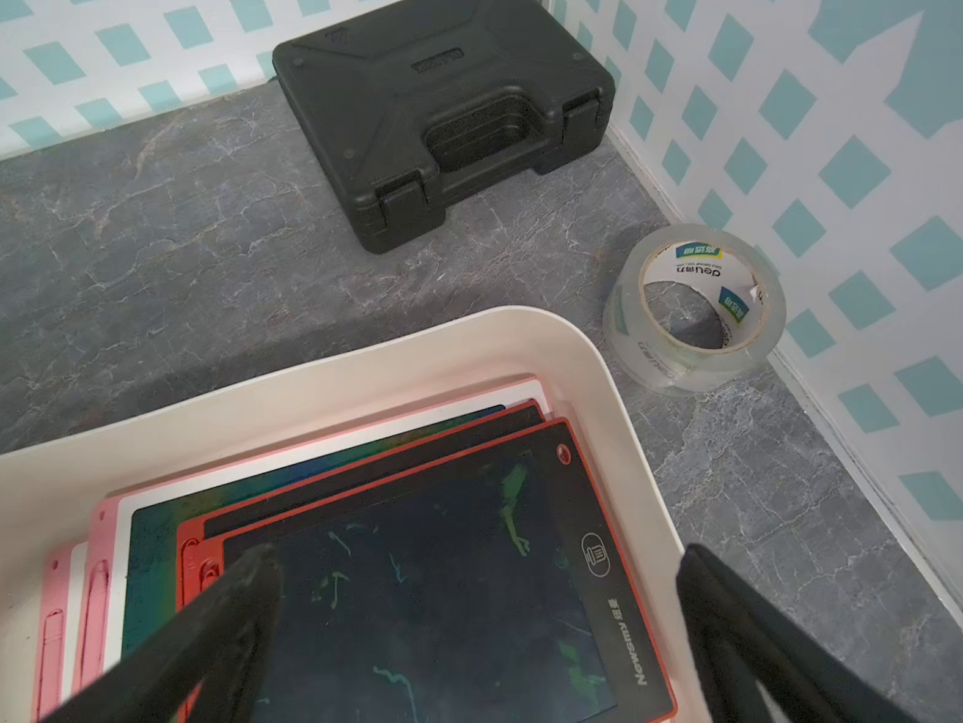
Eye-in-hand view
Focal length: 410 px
Q1. In a top-to-bottom list of what's in the photo, would the tape roll be placed after the tablet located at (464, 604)?
a) no b) yes
A1. a

Q2. Suppose a straight sweep across the picture passes the tape roll and then the tablet. Does it end on the left or right side?
a) left b) right
A2. a

Q3. Between the tape roll and the tablet, which has the smaller pixel column number, counting from the image's left edge: the tape roll or the tablet?
a) the tape roll b) the tablet
A3. b

